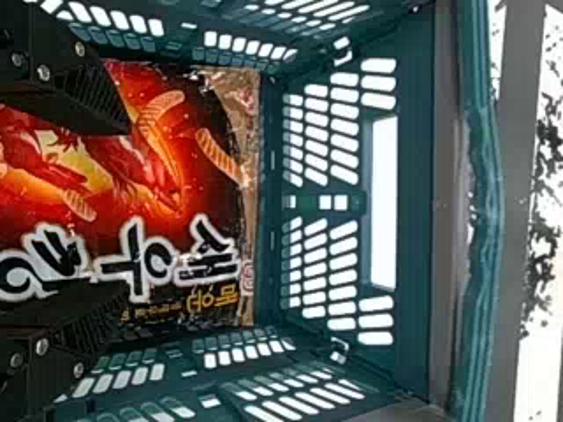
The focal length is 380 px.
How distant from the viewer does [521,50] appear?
1.819m

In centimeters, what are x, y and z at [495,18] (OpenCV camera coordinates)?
(92.9, -84.3, 169.9)

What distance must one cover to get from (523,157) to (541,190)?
0.231m

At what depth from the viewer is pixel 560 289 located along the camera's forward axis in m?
2.089

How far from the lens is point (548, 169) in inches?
77.88

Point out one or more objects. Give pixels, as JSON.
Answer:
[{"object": "basket", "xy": [416, 203]}]

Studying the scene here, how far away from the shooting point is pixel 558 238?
2056 millimetres

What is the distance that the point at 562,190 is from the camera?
2060mm

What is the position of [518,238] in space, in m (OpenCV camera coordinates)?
(1.116, 0.129, 1.857)

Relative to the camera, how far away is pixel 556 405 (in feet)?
6.916

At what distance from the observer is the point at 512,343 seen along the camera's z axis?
187.0 centimetres

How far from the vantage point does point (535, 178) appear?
1923 mm

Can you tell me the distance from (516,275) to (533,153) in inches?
23.42

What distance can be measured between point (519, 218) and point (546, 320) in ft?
1.958
